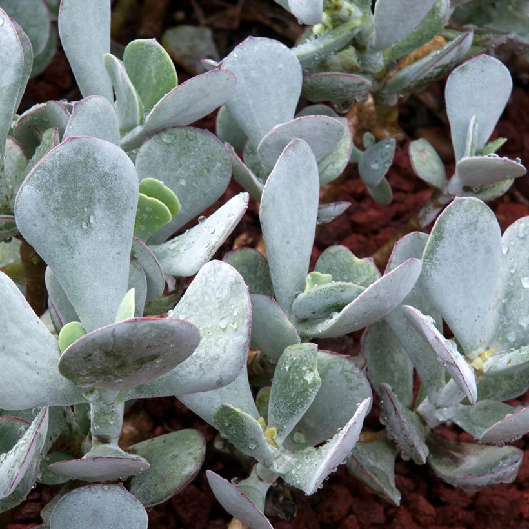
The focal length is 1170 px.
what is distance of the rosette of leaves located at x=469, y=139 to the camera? 754 millimeters.
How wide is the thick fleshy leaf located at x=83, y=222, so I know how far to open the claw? 54 millimeters.
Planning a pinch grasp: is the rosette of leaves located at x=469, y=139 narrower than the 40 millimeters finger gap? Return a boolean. False
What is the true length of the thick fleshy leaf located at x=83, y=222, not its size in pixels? 90 millimeters.
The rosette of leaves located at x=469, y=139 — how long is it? 119 millimeters.
